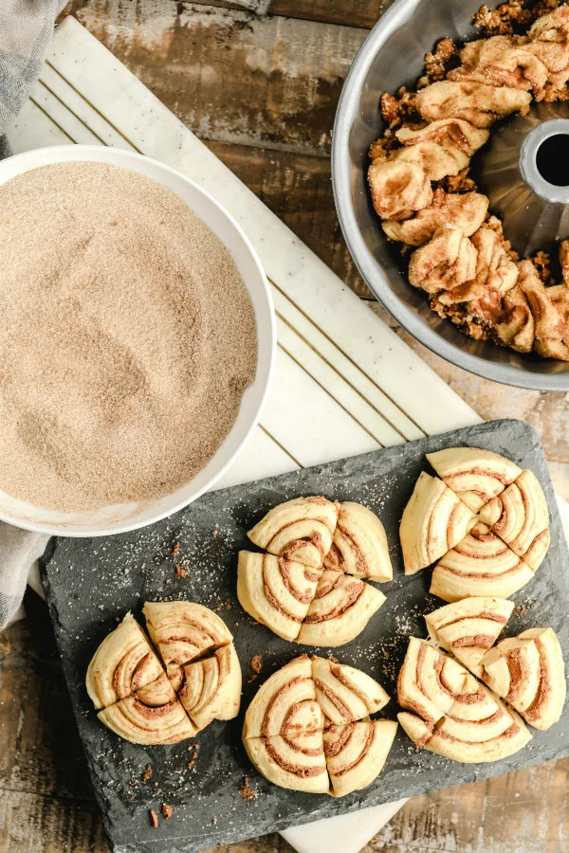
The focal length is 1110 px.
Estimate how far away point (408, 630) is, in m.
0.607
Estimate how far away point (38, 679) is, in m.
0.642
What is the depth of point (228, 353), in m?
0.550
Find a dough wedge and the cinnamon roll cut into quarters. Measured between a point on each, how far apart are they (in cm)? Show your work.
Dough wedge: at (431, 523), depth ≈ 58.8 cm
Cinnamon roll cut into quarters: at (319, 727), depth ≈ 58.5 cm
Difference across the image ≈ 12.3 cm
Depth difference = 58.8 - 58.5 = 0.3 cm
Distance = √(difference across the image² + depth difference²) = √(12.3² + 0.3²) = 12.3 cm
